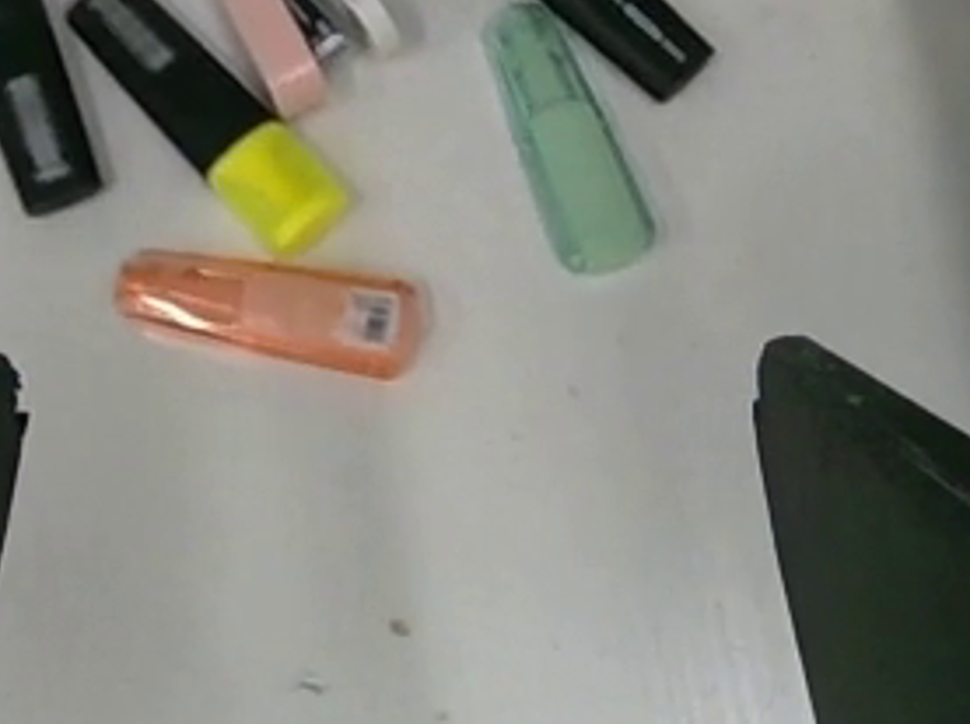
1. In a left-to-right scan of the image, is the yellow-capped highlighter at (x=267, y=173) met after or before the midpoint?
Before.
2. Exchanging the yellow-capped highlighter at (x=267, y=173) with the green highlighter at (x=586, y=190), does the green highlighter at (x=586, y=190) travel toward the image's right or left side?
Left.
